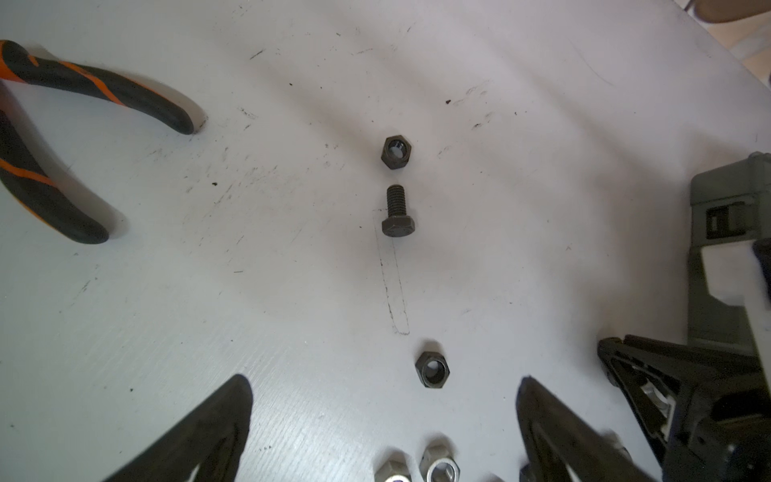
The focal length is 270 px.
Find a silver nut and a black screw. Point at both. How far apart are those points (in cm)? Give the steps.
Silver nut: at (437, 464), depth ≈ 18.4 cm
Black screw: at (397, 225), depth ≈ 18.6 cm
Gap in the image plane ≈ 15.5 cm
Depth gap = 18.6 - 18.4 = 0.2 cm
Straight-line distance = √(gap in the image plane² + depth gap²) = √(15.5² + 0.2²) = 15.5 cm
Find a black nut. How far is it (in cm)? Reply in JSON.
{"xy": [432, 367], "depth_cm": 19.4}
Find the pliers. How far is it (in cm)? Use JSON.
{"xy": [153, 106], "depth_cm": 16.8}
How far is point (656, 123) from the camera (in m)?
0.272
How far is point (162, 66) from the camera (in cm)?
18.8
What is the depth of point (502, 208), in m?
0.226
